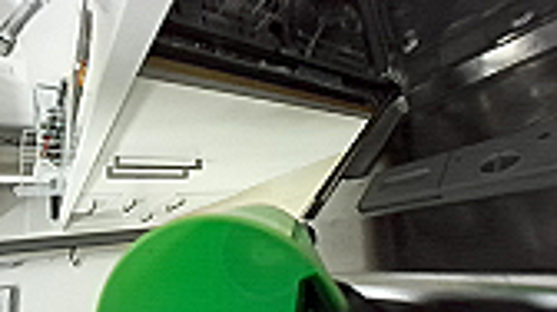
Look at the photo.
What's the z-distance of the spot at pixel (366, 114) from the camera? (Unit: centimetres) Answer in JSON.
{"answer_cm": 77.3}

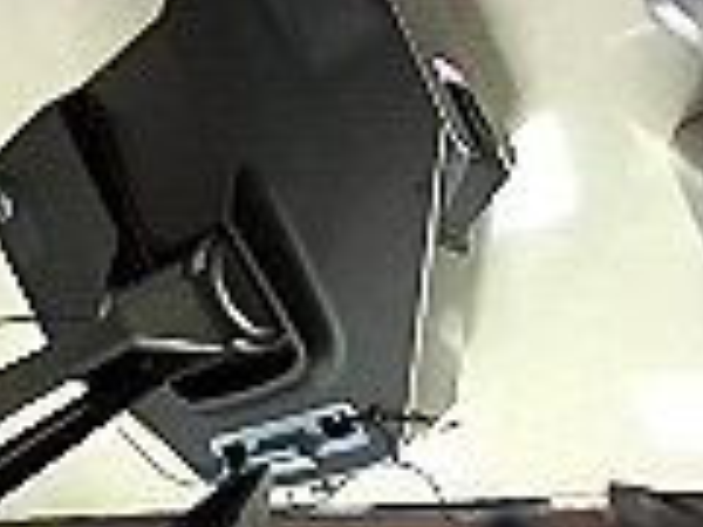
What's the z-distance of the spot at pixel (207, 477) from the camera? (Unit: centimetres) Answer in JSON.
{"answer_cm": 69.0}

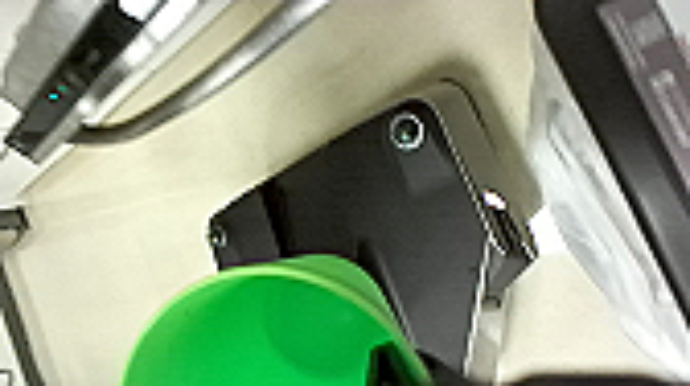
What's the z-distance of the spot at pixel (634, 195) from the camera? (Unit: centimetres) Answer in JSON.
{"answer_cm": 20.0}

